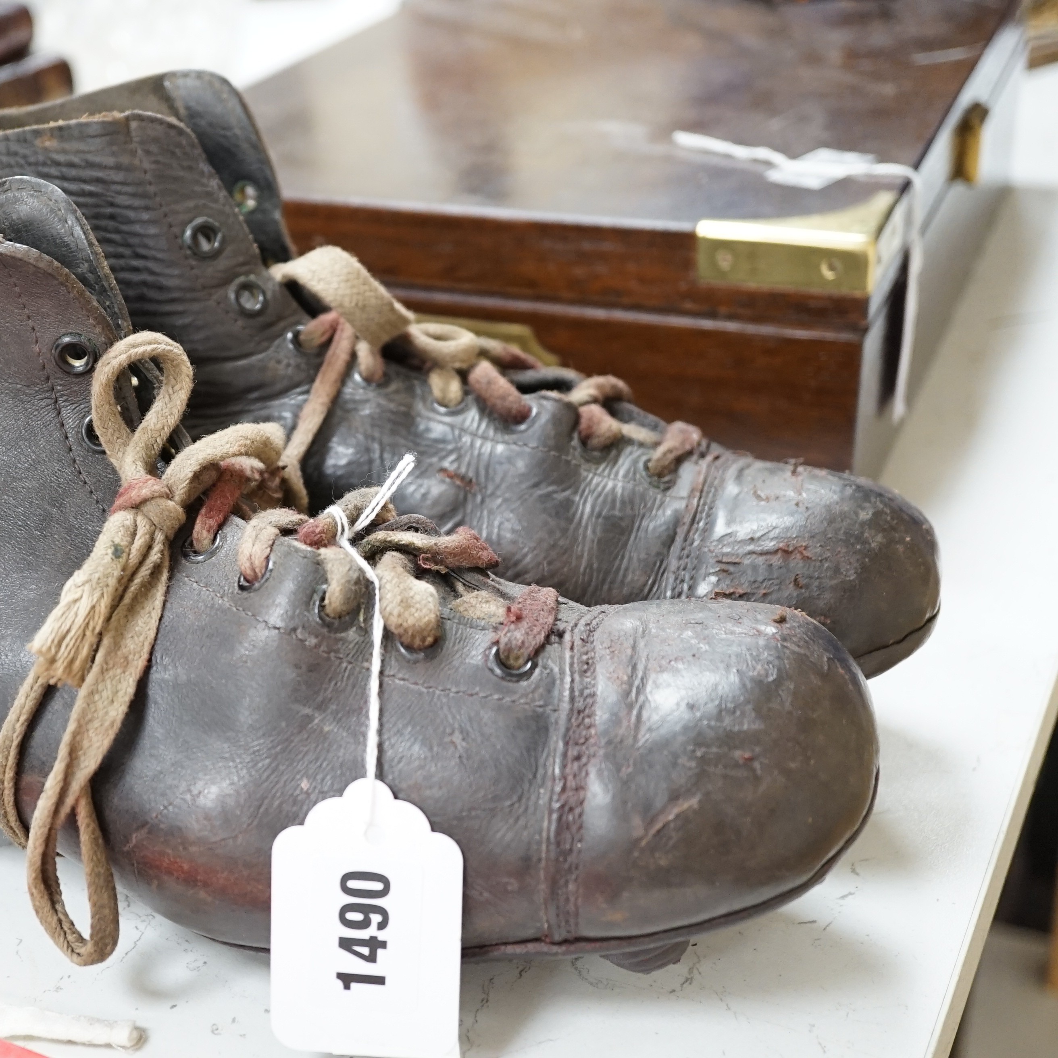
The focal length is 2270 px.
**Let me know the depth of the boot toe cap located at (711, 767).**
Maybe 452mm.

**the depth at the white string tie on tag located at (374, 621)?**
474mm, roughly.

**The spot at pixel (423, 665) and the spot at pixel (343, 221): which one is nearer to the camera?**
The closer one is the spot at pixel (423, 665).

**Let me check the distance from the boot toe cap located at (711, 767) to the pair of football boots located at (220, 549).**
About 114mm.

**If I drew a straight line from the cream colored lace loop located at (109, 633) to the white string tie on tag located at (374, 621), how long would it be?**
I'd say 56mm.

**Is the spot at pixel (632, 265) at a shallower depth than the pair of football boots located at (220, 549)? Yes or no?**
no

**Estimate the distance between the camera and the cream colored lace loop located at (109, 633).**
The cream colored lace loop located at (109, 633) sits about 478mm away.

